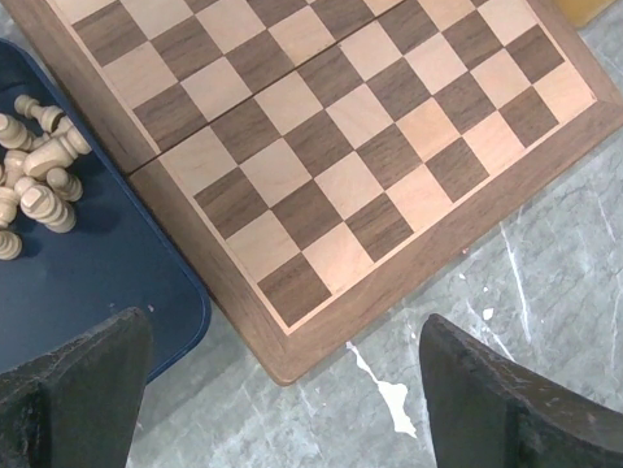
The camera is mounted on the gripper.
1. Looking at this photo, what's the depth of the surface at (97, 259)?
12.5 in
2. what is distance of the surface at (383, 138) to the camera
13.2 in
3. What's the camera depth reading for the surface at (186, 115)?
12.4 in
4. Distance from the surface at (383, 138) to the surface at (77, 215)?
7.2 in
5. What distance is the surface at (576, 388) from the camera at?
14.1 in
6. So how far is the surface at (133, 90) from the surface at (186, 115)?
1.3 in
7. From the camera, how far is the surface at (133, 90)?
12.3 in
